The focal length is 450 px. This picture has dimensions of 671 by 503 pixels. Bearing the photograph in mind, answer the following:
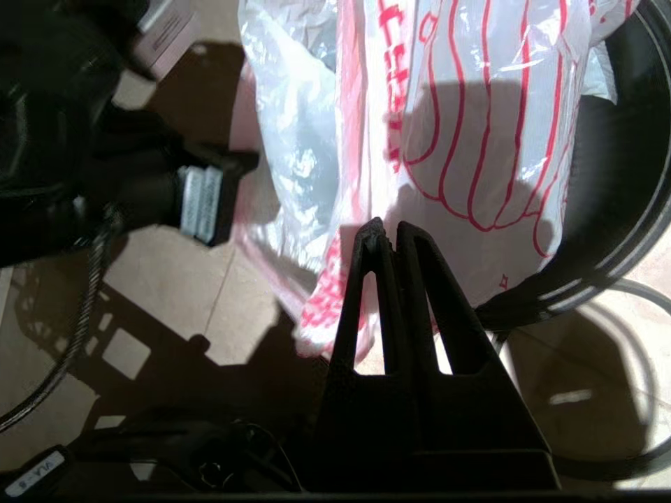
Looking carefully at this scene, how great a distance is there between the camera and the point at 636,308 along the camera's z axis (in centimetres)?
50.6

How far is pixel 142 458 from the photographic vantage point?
44.2cm

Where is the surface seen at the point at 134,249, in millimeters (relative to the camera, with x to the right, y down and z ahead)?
(-307, -4, 706)

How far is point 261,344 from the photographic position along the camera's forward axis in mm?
667

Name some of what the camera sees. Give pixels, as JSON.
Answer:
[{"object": "new bag", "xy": [469, 126]}]

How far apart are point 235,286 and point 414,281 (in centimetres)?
58.0

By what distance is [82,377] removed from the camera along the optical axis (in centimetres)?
77.8

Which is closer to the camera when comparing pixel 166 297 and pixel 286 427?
pixel 286 427

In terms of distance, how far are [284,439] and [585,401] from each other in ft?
1.224

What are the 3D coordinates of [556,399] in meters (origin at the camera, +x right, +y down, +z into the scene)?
(0.276, 0.185, 0.550)

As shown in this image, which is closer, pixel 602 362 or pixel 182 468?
pixel 182 468

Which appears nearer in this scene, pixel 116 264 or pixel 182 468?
pixel 182 468

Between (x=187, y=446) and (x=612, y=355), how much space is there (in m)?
0.489

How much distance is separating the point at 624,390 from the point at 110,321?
0.744 metres

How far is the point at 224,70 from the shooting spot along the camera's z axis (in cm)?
61.6

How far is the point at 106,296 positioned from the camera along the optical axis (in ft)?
2.412

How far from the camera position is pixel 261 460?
472mm

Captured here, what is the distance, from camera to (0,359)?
0.831 meters
